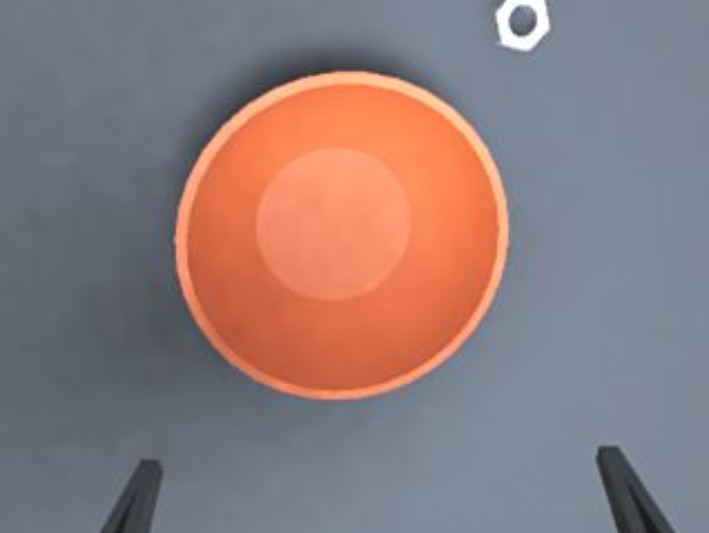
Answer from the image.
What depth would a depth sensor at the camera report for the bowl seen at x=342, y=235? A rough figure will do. 24 centimeters
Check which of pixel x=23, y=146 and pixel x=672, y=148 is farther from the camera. pixel x=672, y=148
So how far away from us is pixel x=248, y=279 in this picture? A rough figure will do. 23 centimeters
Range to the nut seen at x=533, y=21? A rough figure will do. 23 centimeters
